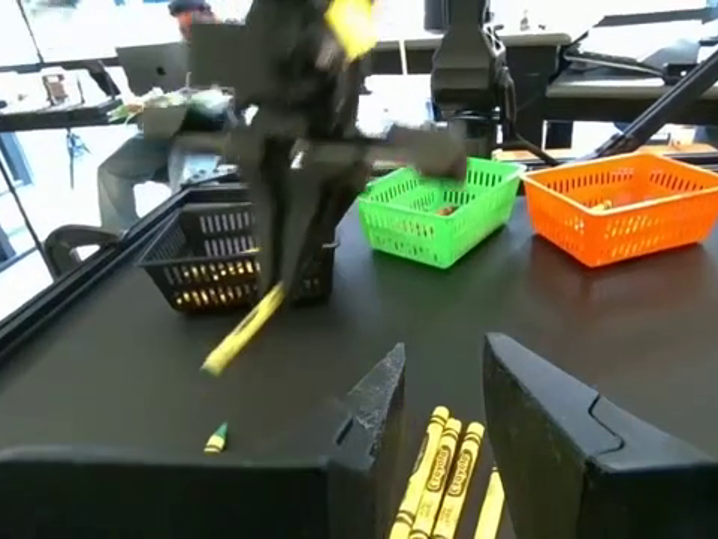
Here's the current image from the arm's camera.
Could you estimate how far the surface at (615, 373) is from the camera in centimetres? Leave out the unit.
29.0

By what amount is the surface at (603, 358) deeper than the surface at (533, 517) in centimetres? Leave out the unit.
22.8

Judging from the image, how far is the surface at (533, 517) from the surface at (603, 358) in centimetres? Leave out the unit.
26.3

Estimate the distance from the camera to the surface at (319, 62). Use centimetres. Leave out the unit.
21.4

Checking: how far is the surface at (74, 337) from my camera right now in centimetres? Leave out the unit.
38.7

